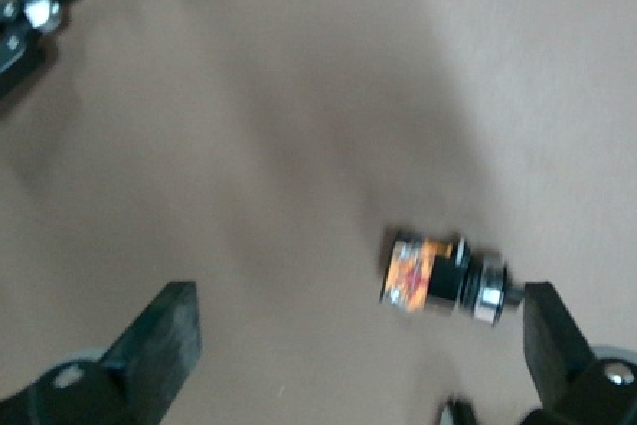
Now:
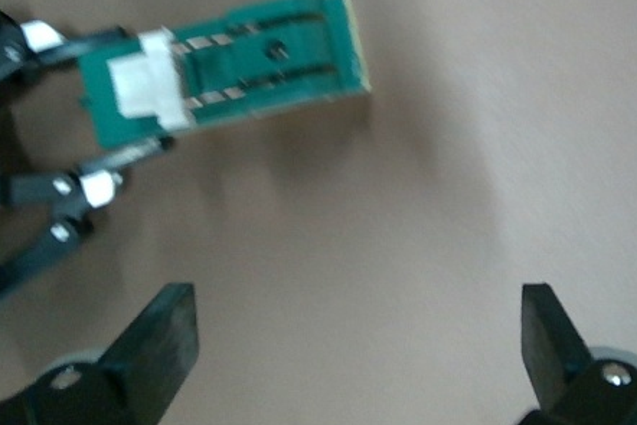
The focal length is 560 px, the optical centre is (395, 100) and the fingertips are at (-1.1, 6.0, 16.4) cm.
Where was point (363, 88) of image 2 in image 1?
out of view
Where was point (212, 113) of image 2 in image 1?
out of view
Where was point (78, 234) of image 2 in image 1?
[25, 43]
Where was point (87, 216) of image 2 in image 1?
[36, 41]
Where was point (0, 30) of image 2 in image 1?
out of view
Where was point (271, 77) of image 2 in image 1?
out of view
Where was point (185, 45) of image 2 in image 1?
out of view
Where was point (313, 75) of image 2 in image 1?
out of view
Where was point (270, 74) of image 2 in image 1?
out of view
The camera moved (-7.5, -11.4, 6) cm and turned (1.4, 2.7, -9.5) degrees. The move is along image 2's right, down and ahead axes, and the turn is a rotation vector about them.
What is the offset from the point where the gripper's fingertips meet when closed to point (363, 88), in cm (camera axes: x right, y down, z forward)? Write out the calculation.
Match in image 1: out of view, so can't triangulate
Estimated depth ≈ 24.6 cm
Right of the camera = (x - centre x) × depth / focal length = (363 - 395) × 24.6 / 560 = -1.4 cm
Down from the camera = (y - centre y) × depth / focal length = (88 - 100) × 24.6 / 560 = -0.5 cm
Offset = (right, down, depth) - fingertips = (-1.4, -0.5, 24.6) - (-1.1, 6.0, 16.4) = (-0.3, -6.5, 8.2) cm
Would closing now pinch that exact spot? no
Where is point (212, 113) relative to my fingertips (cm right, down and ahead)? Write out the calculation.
Match in image 1: out of view, so can't triangulate
Estimated depth ≈ 23.5 cm
Right of the camera = (x - centre x) × depth / focal length = (212 - 395) × 23.5 / 560 = -7.7 cm
Down from the camera = (y - centre y) × depth / focal length = (113 - 100) × 23.5 / 560 = 0.5 cm
Offset = (right, down, depth) - fingertips = (-7.7, 0.5, 23.5) - (-1.1, 6.0, 16.4) = (-6.6, -5.5, 7.1) cm
Would closing now pinch that exact spot? no
